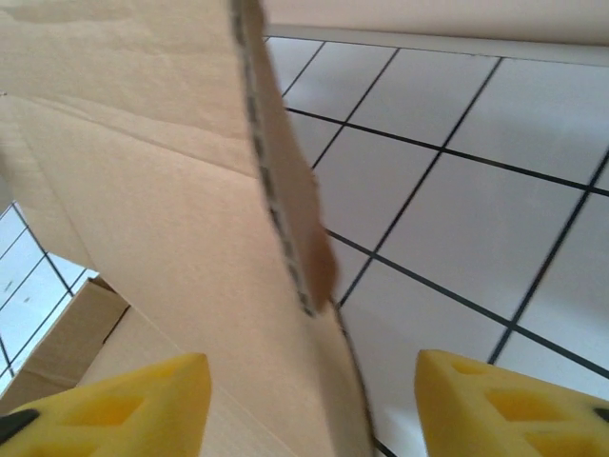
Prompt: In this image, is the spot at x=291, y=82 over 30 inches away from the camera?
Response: No

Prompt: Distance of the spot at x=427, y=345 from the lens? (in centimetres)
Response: ~23.2 centimetres

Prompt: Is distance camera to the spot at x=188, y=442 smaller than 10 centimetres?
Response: Yes

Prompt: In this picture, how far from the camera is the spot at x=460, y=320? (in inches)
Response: ~9.1 inches

